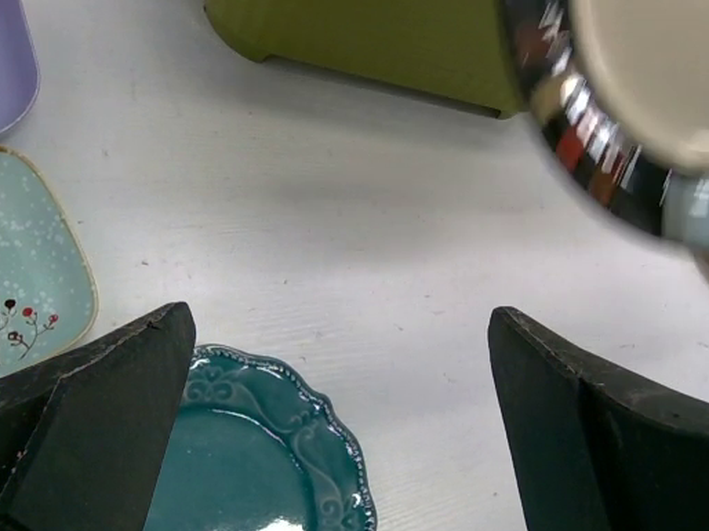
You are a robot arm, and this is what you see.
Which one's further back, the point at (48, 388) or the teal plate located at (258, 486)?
The teal plate located at (258, 486)

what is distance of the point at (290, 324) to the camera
377 mm

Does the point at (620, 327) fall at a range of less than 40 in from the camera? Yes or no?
Yes

